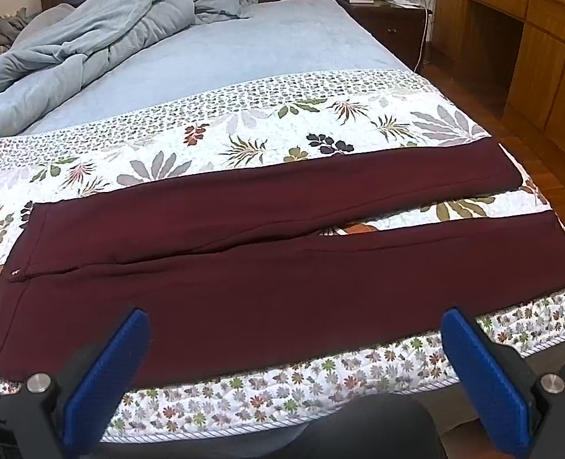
depth of point (100,298)
(Unit: centimeters)
Answer:
Close to 41.8cm.
depth from camera for point (474,177)
(Unit: centimeters)
Answer:
Depth: 50.6cm.
distance camera point (361,427)
(Unit: centimeters)
Answer:
Approximately 27.2cm.
Camera-wise, point (64,440) or point (180,95), which is closer?
Answer:
Point (64,440) is closest.
Length of the straight line joining point (180,95) and point (100,298), in centimeters?
Answer:
roughly 64.3cm
In terms of distance to the camera, which is greater: point (113,442) or point (140,23)?
Answer:
Point (140,23) lies farther out.
